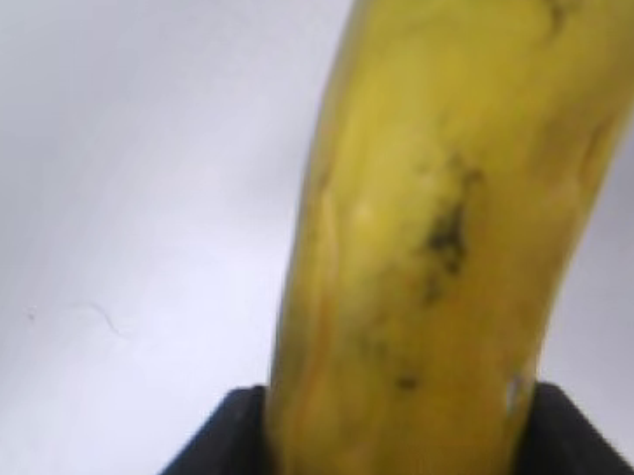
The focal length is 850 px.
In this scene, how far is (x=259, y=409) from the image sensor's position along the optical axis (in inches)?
4.31

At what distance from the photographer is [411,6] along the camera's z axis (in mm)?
94

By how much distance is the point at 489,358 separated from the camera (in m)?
0.098

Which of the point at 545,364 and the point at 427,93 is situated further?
the point at 545,364

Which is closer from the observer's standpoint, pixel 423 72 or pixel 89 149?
pixel 423 72

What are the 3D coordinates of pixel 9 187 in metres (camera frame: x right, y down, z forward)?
(-0.076, -0.012, 0.225)

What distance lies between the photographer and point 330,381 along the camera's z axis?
0.320 ft

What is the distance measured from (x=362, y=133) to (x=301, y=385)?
0.098ft

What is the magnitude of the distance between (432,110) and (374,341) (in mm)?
26

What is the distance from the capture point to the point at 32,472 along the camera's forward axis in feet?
0.796

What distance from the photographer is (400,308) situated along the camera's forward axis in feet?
0.309

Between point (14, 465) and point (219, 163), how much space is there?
103 mm

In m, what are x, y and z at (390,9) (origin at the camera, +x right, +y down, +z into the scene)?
(0.008, -0.025, 0.096)

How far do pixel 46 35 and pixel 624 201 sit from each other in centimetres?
14.5

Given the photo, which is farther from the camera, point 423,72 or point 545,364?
point 545,364

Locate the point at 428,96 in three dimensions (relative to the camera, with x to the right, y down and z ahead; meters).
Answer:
(0.012, -0.015, 0.092)

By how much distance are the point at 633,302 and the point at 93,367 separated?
0.142 meters

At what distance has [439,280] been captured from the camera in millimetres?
94

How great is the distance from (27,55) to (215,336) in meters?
0.082

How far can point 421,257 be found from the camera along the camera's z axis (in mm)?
93

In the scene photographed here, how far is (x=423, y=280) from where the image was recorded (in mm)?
94
